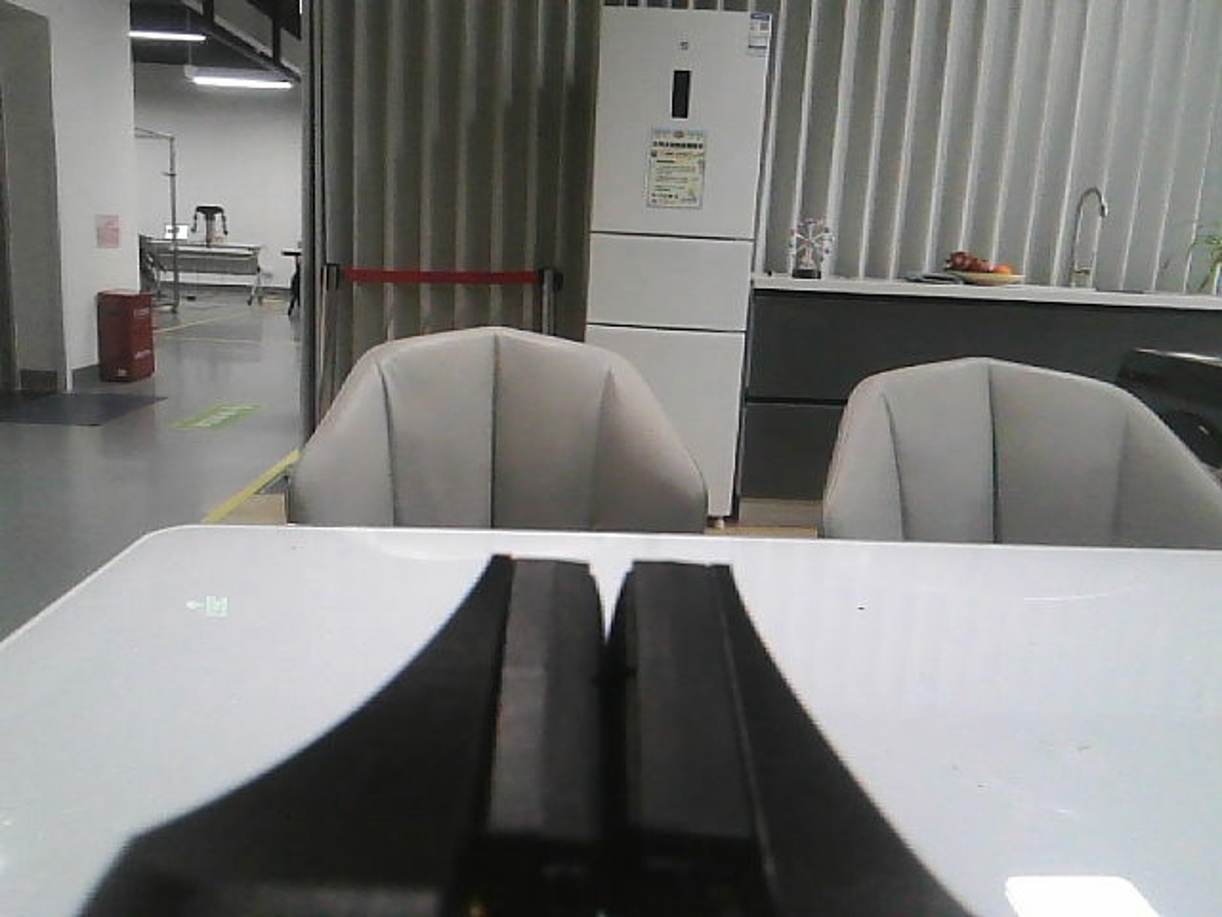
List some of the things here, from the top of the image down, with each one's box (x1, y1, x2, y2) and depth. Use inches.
- beige upholstered chair: [288, 327, 706, 531]; 48.1 in
- beige upholstered chair: [823, 359, 1222, 548]; 45.2 in

